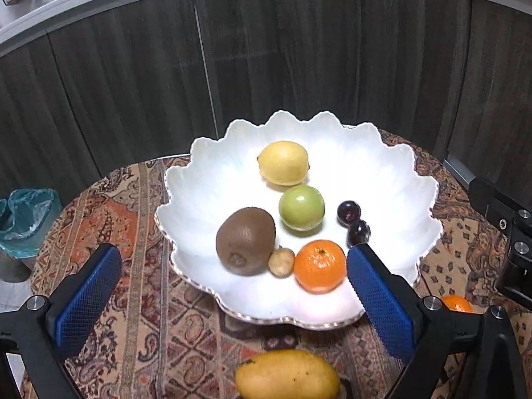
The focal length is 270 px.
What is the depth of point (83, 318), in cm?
6.8
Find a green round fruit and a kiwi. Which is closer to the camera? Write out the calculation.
Green round fruit: pixel (302, 207), depth ≈ 26.0 cm
Kiwi: pixel (245, 237), depth ≈ 22.9 cm
Comparison: 22.9 < 26.0
Answer: kiwi
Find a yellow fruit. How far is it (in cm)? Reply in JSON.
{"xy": [280, 378], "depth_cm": 14.5}
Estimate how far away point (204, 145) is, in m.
0.33
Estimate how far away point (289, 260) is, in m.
0.23
